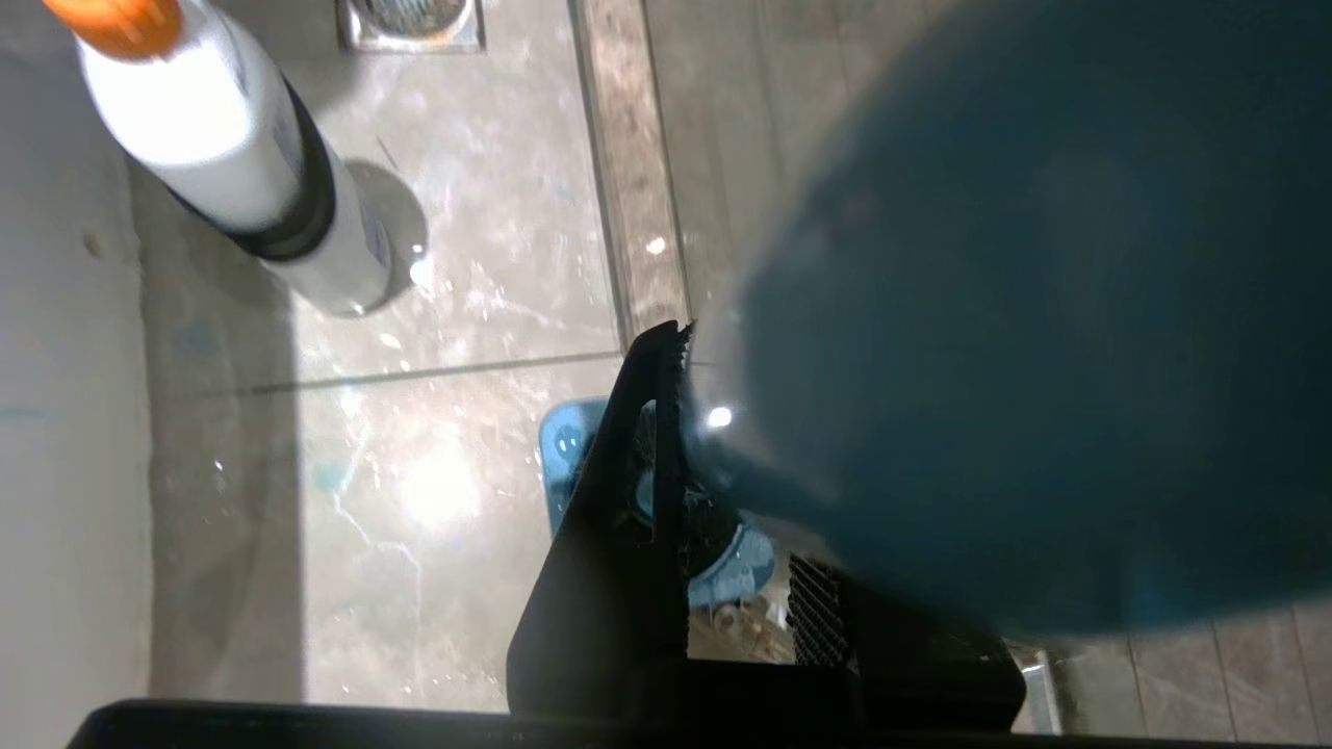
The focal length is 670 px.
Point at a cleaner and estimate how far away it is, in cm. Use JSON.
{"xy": [205, 115], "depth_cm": 23.6}
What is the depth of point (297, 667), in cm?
43.1
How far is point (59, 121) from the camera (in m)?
0.393
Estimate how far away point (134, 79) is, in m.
0.216
